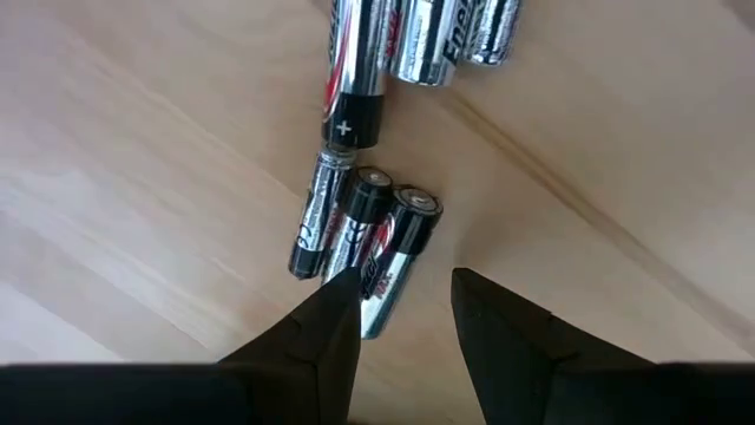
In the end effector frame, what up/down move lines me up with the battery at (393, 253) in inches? 0.5 up
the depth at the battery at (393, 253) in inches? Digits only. 3.9
